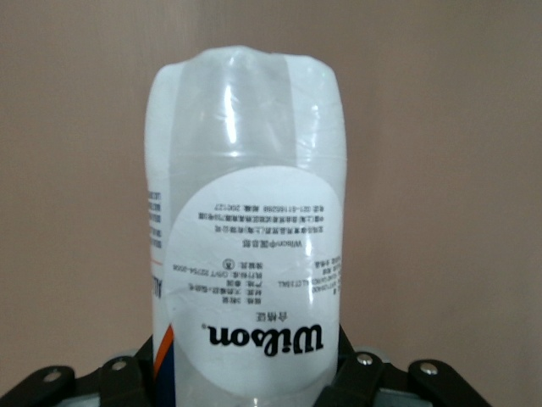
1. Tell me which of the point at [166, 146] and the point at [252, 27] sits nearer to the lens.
That's the point at [166, 146].
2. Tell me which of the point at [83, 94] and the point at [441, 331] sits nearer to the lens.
That's the point at [83, 94].
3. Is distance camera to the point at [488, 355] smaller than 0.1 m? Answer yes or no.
no
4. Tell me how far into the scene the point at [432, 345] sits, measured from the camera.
Roughly 0.241 m.
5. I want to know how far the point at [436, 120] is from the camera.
It's 0.223 m away.
